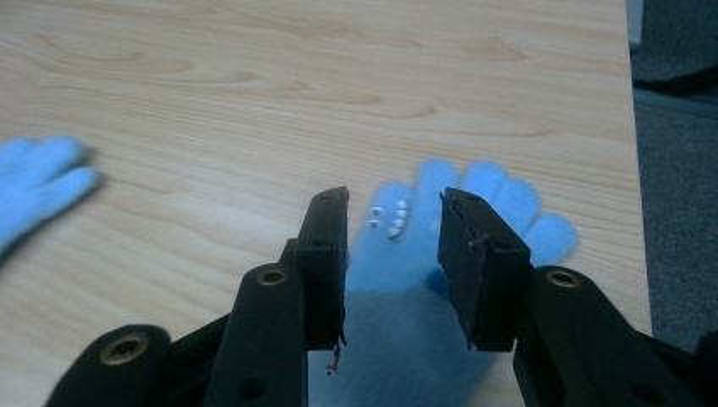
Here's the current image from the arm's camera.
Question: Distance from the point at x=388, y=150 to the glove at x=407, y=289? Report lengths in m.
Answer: Approximately 0.083m.

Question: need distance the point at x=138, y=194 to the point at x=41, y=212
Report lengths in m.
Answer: Approximately 0.043m.

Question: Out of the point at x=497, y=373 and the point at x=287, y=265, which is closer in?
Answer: The point at x=287, y=265.

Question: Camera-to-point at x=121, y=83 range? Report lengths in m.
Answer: Approximately 0.244m.

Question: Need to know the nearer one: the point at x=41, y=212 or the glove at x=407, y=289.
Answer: The glove at x=407, y=289.

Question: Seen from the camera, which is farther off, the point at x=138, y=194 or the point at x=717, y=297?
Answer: The point at x=717, y=297.

